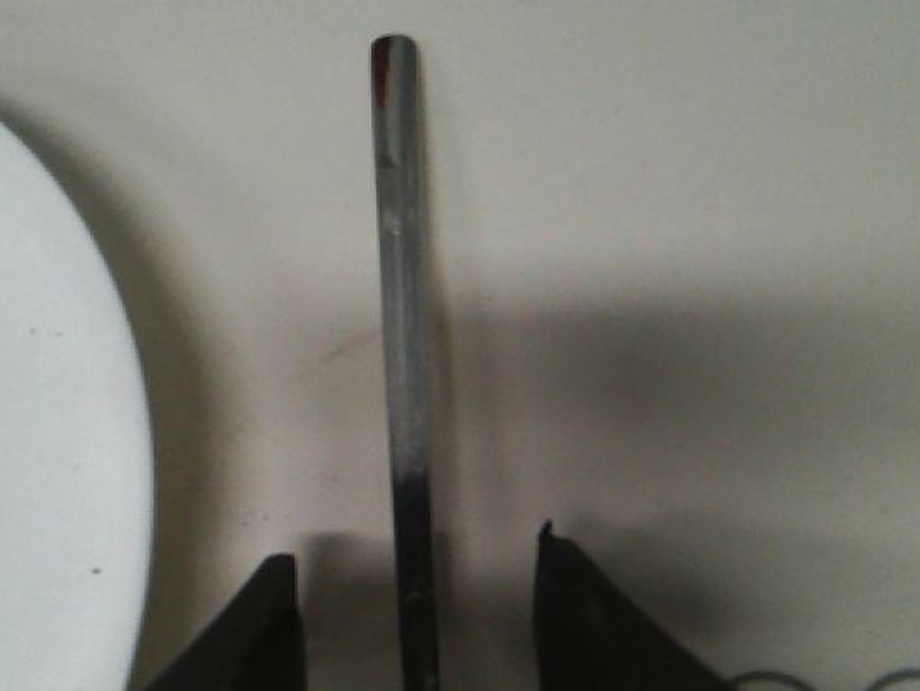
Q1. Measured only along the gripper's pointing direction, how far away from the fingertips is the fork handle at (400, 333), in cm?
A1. 4.0 cm

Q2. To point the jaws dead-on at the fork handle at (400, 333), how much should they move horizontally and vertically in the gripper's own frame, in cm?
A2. Left 0.4 cm / up 2.8 cm

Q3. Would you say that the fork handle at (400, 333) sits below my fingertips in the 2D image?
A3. No

